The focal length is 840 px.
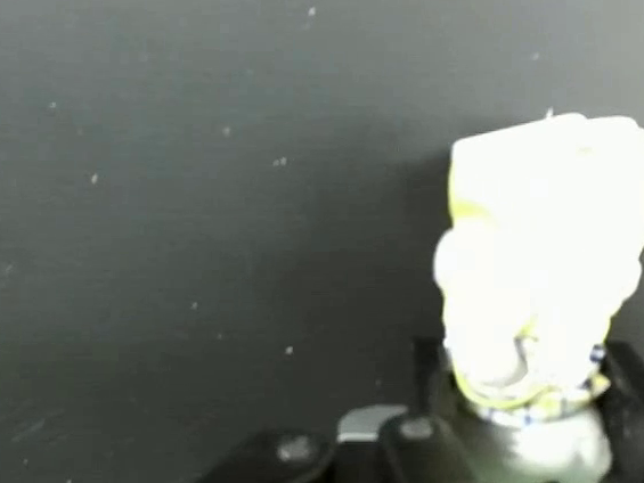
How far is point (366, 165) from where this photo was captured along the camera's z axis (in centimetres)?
16.7

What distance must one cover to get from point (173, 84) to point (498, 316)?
76 mm

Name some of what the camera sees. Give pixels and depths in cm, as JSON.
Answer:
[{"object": "white toy", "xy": [548, 240], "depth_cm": 14.5}]

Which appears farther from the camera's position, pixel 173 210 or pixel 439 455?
pixel 173 210

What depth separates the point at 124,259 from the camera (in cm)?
17.4

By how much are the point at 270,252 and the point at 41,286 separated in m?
0.048

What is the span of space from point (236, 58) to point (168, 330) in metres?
0.058

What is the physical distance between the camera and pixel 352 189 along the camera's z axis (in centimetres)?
16.8

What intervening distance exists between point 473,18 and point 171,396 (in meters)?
0.099

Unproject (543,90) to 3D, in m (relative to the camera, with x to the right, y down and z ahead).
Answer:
(0.043, -0.029, 0.162)

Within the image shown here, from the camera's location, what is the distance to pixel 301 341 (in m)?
0.176

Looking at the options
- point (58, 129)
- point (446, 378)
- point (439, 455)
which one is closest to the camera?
point (439, 455)

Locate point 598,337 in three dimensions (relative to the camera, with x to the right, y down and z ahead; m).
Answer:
(0.051, 0.018, 0.151)

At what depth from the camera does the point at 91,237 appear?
173 millimetres

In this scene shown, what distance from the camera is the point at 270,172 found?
169 millimetres

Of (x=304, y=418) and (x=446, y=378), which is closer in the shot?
(x=446, y=378)

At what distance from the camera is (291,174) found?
0.553ft

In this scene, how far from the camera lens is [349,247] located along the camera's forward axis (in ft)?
0.561
